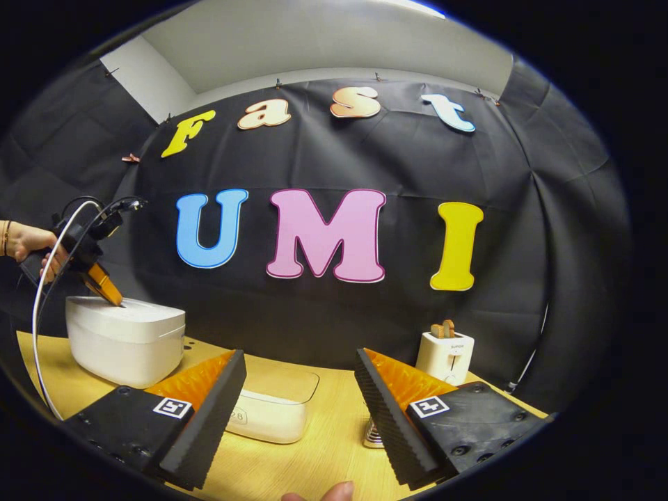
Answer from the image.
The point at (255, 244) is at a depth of 67.5 cm.
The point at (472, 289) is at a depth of 61.5 cm.
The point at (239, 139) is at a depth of 74.0 cm.
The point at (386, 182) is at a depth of 67.4 cm.
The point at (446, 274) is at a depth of 62.7 cm.
